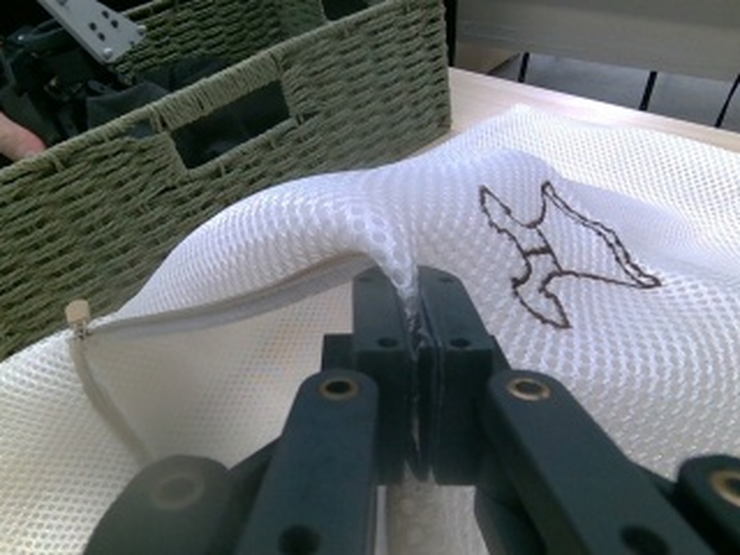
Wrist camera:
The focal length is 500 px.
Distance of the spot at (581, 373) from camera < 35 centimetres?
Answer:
yes
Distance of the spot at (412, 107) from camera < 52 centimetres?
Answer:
yes
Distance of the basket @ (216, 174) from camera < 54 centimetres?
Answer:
yes
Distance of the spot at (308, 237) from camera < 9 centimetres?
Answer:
no
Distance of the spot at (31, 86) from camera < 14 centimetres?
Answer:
no
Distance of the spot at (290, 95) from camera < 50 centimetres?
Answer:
yes
